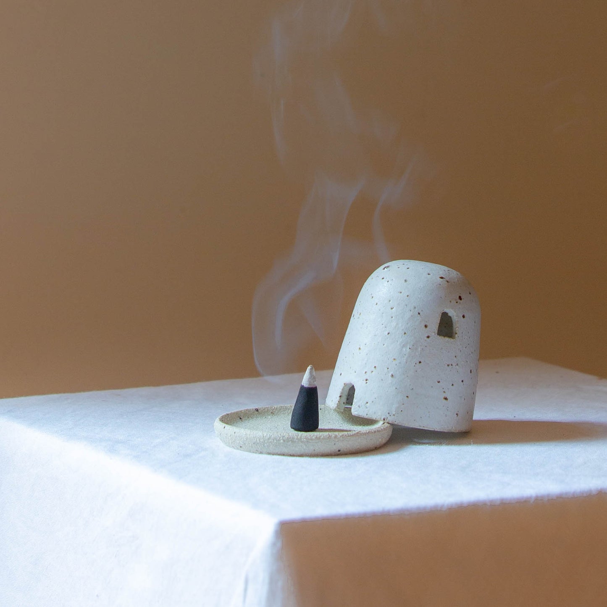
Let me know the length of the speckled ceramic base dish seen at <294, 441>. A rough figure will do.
8 cm.
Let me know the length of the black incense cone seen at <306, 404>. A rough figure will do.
3 cm.
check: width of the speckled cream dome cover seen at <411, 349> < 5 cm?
No.
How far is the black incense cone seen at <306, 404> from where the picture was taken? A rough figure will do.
62 cm.
